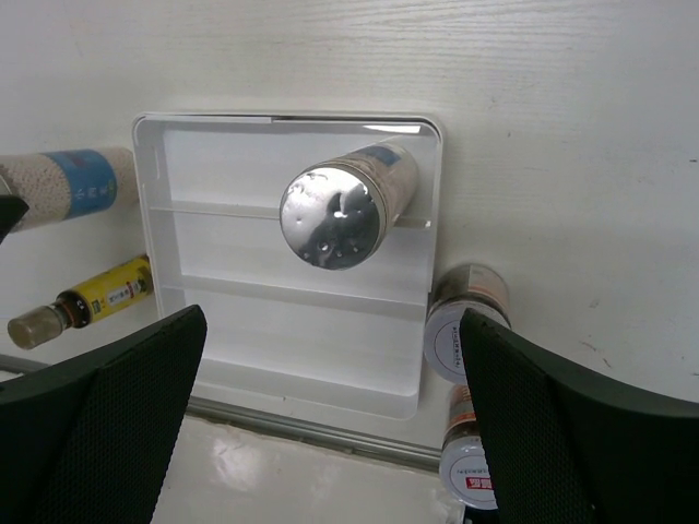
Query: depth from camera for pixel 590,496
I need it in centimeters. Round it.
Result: 7 centimetres
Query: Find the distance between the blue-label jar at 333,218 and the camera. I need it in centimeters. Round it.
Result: 23 centimetres
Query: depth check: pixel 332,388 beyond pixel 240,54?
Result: Yes
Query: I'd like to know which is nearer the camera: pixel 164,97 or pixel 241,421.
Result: Pixel 164,97
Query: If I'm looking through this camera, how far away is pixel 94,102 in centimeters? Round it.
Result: 43 centimetres
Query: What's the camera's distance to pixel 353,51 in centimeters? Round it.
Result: 34 centimetres
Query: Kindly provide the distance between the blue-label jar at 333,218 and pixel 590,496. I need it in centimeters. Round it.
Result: 18 centimetres
